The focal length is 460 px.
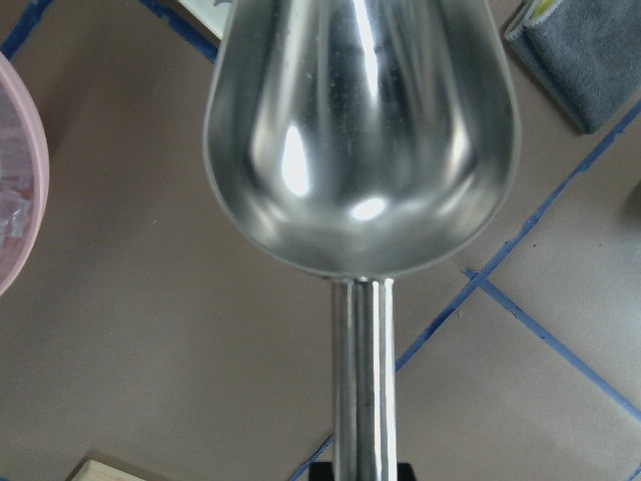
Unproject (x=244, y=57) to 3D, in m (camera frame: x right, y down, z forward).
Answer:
(-0.027, -0.063, 0.160)

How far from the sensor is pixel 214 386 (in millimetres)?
413

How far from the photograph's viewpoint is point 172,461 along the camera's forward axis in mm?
432

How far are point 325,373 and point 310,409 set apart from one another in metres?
0.042

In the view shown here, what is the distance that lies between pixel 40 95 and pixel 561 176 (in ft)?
1.359

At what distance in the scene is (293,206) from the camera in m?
0.149

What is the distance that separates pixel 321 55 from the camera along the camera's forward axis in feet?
0.491

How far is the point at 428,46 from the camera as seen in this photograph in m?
0.155

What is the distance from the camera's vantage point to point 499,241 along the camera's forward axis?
0.422 m

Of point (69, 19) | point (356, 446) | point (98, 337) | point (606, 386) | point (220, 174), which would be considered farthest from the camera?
point (606, 386)

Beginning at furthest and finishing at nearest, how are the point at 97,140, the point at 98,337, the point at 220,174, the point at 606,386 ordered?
the point at 606,386, the point at 98,337, the point at 97,140, the point at 220,174

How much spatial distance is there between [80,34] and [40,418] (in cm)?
30.7

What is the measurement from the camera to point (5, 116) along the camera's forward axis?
0.854 ft

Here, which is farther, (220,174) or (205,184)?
(205,184)

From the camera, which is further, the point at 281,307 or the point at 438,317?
the point at 438,317

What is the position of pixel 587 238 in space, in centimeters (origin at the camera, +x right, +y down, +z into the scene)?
(25.4, 0.0, 44.3)

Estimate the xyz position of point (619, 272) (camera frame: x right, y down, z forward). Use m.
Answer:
(0.301, 0.033, 0.467)

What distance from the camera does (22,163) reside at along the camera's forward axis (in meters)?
0.270

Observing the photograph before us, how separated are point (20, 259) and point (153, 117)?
0.130 metres

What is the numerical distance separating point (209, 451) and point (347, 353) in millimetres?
381

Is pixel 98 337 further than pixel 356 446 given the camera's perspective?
Yes

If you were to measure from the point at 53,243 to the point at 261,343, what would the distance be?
182 mm

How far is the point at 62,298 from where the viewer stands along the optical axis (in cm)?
35.4
